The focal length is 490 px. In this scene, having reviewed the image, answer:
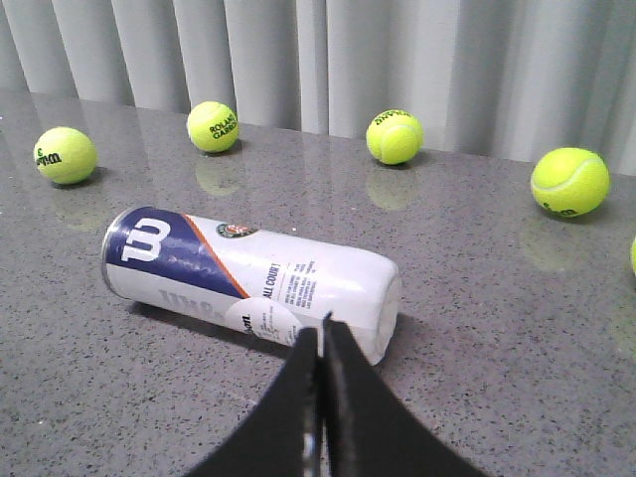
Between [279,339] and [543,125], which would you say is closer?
[279,339]

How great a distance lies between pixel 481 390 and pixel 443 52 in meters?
0.433

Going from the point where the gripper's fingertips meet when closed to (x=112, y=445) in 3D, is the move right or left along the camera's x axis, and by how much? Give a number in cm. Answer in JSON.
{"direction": "left", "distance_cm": 11.9}

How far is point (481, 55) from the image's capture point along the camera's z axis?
23.42 inches

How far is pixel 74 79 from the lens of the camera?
100.4cm

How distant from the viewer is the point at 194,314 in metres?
0.339

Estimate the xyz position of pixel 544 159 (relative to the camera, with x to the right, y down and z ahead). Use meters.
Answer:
(0.228, -0.067, 0.490)

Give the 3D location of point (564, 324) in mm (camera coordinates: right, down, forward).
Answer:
(181, 71, 358)

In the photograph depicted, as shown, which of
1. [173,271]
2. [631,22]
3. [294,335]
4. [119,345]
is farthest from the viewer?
[631,22]

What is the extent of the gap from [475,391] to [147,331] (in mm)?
234

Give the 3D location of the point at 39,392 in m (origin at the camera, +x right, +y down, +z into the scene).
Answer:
(-0.179, 0.107, 0.321)

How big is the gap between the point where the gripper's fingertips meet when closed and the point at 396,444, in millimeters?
50

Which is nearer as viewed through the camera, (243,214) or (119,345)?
(119,345)

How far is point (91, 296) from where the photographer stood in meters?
0.407

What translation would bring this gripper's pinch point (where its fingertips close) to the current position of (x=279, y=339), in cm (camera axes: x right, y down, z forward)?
(-2.5, 3.9, 19.3)

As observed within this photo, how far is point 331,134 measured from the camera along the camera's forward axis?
727 mm

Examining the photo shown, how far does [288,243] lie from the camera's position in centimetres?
32.6

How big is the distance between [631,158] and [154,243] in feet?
1.775

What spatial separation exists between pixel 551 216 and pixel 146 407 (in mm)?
409

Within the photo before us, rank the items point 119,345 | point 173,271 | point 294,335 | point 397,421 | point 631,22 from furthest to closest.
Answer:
point 631,22 → point 119,345 → point 173,271 → point 294,335 → point 397,421

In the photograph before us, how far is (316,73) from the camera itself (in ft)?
2.260

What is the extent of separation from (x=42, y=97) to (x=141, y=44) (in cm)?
26.7

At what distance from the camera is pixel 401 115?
1.965 feet

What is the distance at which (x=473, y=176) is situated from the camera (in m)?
0.585

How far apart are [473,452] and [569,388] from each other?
0.083 m

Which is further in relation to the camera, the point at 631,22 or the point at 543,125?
the point at 543,125

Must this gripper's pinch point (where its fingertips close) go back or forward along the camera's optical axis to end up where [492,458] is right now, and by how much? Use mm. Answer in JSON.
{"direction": "forward", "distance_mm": 152}
